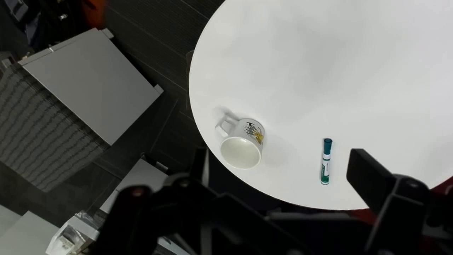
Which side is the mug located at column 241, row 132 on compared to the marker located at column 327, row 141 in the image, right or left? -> left
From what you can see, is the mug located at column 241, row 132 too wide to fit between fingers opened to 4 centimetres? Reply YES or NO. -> YES
